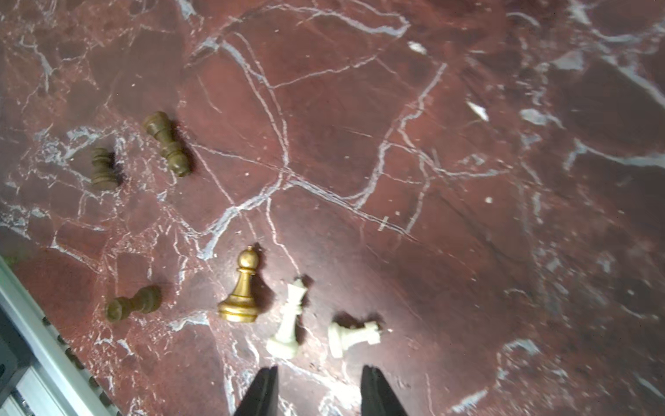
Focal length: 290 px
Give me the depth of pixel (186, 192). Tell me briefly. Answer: Roughly 19.9 centimetres.
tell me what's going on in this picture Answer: a few chess pieces in white, shiny gold and dull brown are scattered on a reddish-brown marbled surface. two dark gripper fingers poke in at the bottom edge, and there's part of a pale metallic-looking object in the lower left corner.
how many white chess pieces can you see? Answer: there are two white chess pieces.
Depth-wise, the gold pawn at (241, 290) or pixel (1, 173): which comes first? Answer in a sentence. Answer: It looks like the gold pawn at (241, 290) is nearer.
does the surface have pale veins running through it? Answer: yes, it does
